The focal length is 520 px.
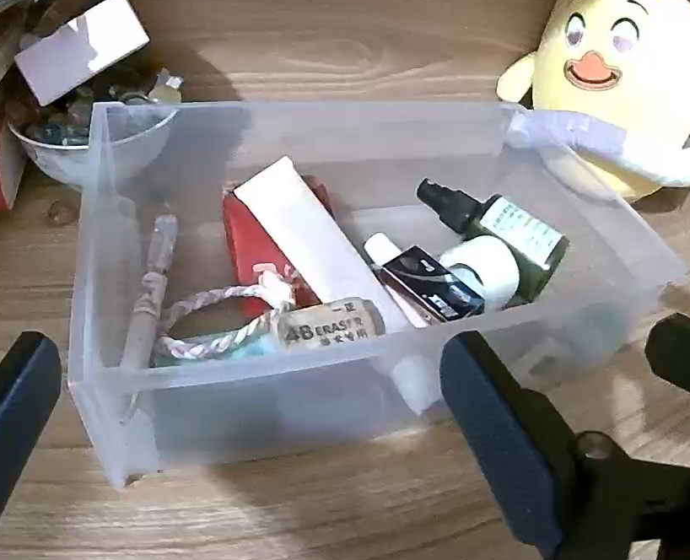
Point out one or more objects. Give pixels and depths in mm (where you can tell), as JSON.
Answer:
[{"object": "dark spray bottle", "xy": [505, 234], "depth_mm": 266}, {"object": "braided bracelet", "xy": [218, 319]}, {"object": "small bowl", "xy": [75, 157]}, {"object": "clear plastic bin", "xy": [336, 114]}, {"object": "eraser", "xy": [332, 327], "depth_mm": 208}, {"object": "white tube", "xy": [311, 234], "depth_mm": 248}]

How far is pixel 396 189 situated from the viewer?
1.061 ft

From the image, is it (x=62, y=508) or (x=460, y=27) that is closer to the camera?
(x=62, y=508)

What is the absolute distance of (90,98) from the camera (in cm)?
25.0

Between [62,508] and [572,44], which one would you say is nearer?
[62,508]

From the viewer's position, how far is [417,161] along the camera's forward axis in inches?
12.35

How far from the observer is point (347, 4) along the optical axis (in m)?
0.336

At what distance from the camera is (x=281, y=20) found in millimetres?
329

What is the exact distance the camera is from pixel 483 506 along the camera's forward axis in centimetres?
19.9

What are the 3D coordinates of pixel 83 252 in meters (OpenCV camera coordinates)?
(-0.084, -0.007, 0.152)

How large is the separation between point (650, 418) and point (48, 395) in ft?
0.905

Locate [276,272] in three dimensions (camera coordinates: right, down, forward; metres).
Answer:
(-0.033, -0.003, 0.247)

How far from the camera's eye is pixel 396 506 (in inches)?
7.63

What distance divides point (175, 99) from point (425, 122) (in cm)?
15.0

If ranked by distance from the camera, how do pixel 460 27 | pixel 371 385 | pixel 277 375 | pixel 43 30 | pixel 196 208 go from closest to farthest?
pixel 277 375 < pixel 371 385 < pixel 43 30 < pixel 196 208 < pixel 460 27

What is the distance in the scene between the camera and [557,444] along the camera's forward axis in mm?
82

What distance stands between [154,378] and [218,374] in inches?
0.69

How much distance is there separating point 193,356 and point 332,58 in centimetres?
26.4
